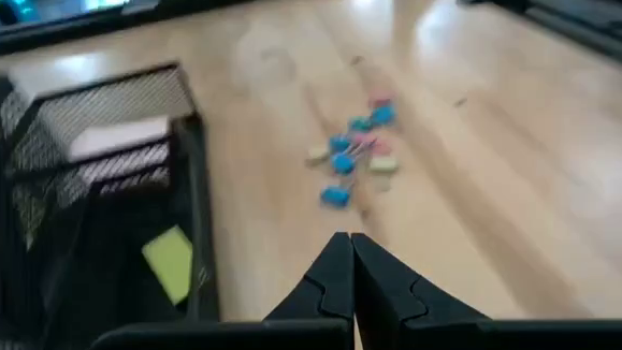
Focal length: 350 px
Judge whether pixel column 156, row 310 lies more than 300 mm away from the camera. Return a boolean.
False
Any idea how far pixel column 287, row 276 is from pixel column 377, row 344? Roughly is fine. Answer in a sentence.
Pixel column 287, row 276 and pixel column 377, row 344 are 96 mm apart.
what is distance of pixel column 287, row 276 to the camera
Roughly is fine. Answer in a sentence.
The photo places pixel column 287, row 276 at a depth of 166 mm.
